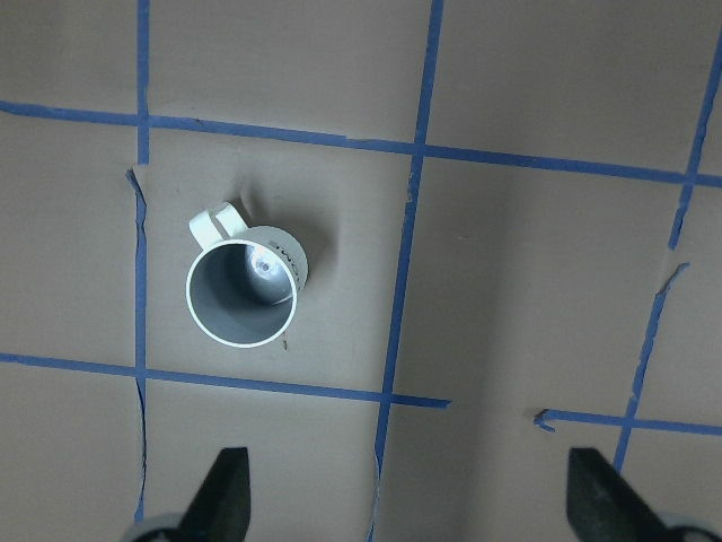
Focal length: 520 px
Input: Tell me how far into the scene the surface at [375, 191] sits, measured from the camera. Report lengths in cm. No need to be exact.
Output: 47 cm.
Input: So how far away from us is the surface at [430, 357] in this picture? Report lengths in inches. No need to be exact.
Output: I'd estimate 20 in.
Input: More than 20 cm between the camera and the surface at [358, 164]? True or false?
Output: True
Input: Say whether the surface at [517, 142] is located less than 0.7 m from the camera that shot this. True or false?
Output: True
